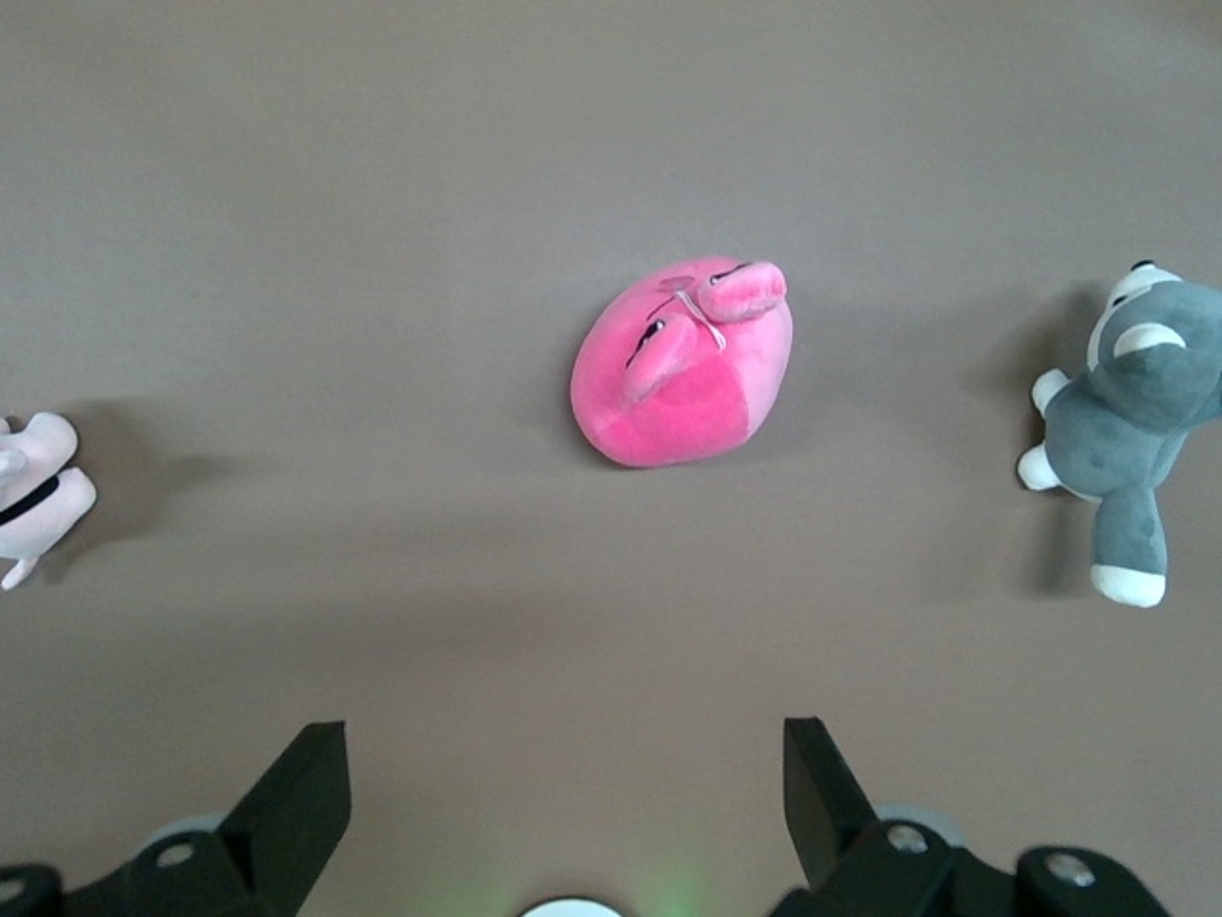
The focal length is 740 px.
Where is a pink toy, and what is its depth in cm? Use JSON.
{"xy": [680, 362], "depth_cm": 51.4}
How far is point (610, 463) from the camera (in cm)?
66.7
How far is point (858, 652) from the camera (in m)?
0.702
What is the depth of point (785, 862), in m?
0.721
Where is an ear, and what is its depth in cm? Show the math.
Pixel: (739, 295)
Endpoints: (701, 308), (783, 279)
Apparent size = sqrt((783 - 701)^2 + (308 - 279)^2) = 87 px
True size ≈ 5.6 cm
Depth = focal length * true size / apparent size = 740 * 5.6 / 87 = 47.6 cm
